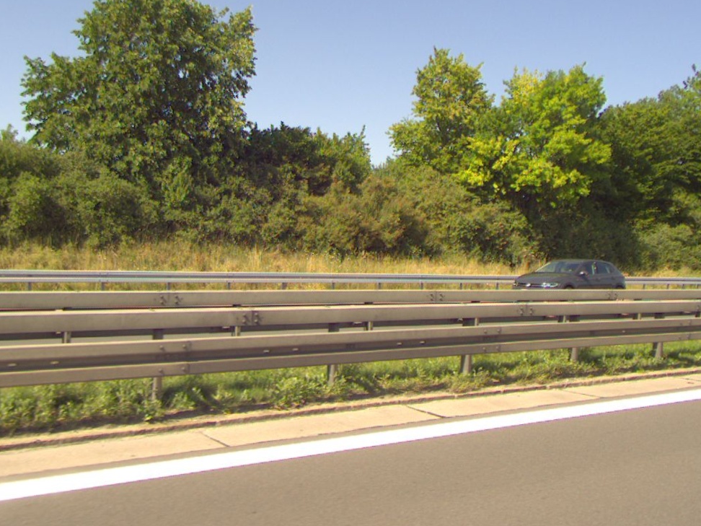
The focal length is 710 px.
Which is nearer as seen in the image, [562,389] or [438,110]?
[562,389]

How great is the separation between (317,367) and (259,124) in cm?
2691

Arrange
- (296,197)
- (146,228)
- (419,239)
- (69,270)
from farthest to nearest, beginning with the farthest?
(419,239) > (296,197) > (146,228) > (69,270)

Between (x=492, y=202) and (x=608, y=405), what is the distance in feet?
101

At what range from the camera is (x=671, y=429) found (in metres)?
6.75

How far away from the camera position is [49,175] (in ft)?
78.0

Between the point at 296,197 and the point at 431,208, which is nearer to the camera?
the point at 296,197

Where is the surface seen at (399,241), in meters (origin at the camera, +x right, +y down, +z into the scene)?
(2.15, -0.97, 33.02)

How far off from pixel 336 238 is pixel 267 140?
19.1 feet

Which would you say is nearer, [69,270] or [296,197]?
[69,270]

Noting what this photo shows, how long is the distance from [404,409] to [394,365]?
1.32 meters

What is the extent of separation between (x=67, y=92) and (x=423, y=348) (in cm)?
2658

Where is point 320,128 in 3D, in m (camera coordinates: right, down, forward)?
(-1.51, -6.23, 34.24)

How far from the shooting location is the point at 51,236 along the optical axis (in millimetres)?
23343

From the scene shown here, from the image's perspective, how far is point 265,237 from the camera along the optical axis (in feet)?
95.6

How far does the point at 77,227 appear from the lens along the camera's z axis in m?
24.1

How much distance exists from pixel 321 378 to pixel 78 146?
22044 millimetres

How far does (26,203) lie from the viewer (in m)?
22.6

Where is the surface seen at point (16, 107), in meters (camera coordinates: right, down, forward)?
(-13.87, -6.24, 27.88)

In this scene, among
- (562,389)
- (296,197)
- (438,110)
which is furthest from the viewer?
(438,110)

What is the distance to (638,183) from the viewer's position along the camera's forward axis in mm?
45031

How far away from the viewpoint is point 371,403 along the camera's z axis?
7072mm

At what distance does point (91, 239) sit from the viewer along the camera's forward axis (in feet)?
79.1
